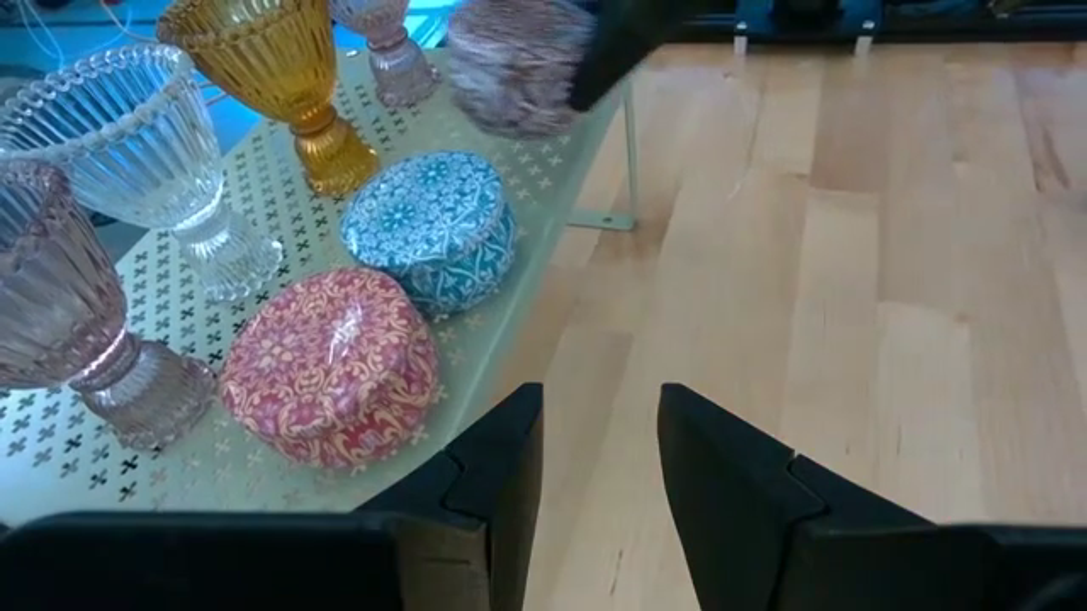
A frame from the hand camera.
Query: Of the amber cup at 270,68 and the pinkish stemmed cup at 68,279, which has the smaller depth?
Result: The pinkish stemmed cup is closest.
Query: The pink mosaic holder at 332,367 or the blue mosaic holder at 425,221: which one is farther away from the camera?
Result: That's the blue mosaic holder.
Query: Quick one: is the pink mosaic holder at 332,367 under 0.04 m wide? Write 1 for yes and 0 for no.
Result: 0
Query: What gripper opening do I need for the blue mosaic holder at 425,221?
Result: 6.4 cm or so.
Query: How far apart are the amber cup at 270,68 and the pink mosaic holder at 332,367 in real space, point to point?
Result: Somewhere around 14.5 cm.
